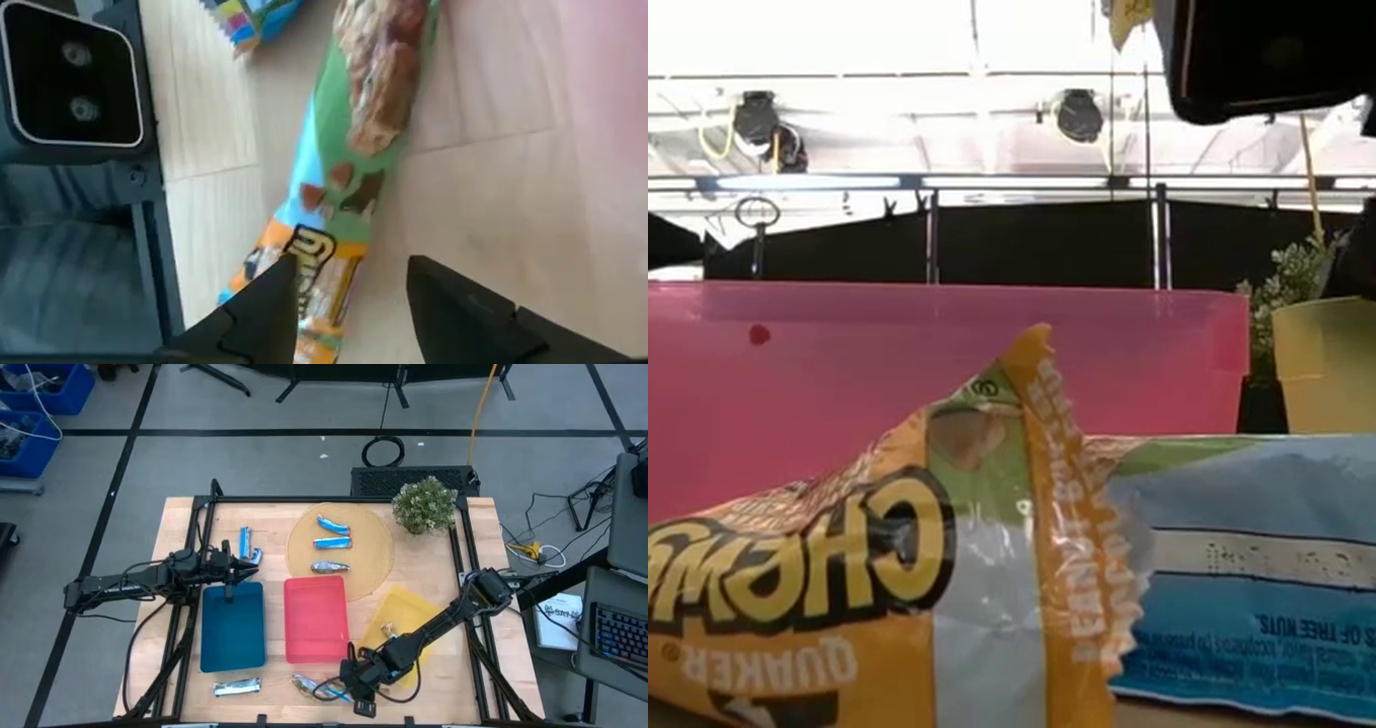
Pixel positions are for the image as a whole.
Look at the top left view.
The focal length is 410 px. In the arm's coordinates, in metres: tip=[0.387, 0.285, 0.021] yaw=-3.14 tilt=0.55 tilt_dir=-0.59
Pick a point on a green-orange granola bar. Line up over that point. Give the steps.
Green-orange granola bar: pixel (345, 161)
Going straight down, the gripper lands at: (362, 266)
Gap right in the image ≈ -0.002 m
Gap up in the image ≈ 0.029 m
Image right, in the arm's axes = (cos(yaw), sin(yaw)) = (cos(-3.14), sin(-3.14)) = (-1.000, -0.002)
Image up, in the arm's axes = (-sin(yaw), cos(yaw)) = (0.002, -1.000)
Move = gap right * image right + gap up * image up = -0.002 * (-1.000, -0.002) + 0.029 * (0.002, -1.000) = (0.002, -0.029) m
New position = tip + move = (0.387, 0.285) + (0.002, -0.029) = (0.389, 0.256) m
Length of the move = sqrt(0.002^2 + (-0.029)^2) = 0.029 m
Lined up to begin with (within 0.02 m)? 0.029 >= 0.02, so no
